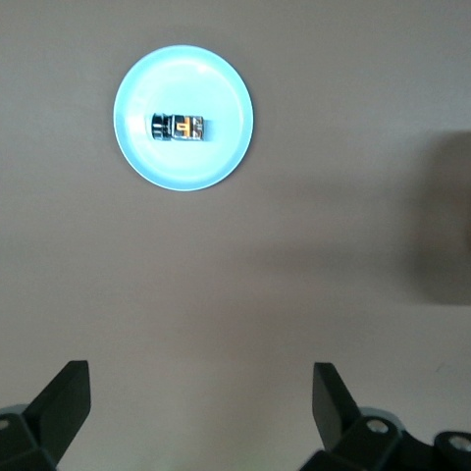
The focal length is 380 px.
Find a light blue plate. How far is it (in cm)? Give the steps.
Location: (189, 80)
Edges: (183, 45), (183, 190)
Apparent size = 190 - 45 = 145 px
True size: about 18.7 cm
Distance from the camera = focal length * true size / apparent size = 380 * 18.7 / 145 = 49.0 cm
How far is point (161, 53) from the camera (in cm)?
48.8
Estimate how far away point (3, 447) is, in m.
0.094
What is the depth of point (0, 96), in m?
0.513
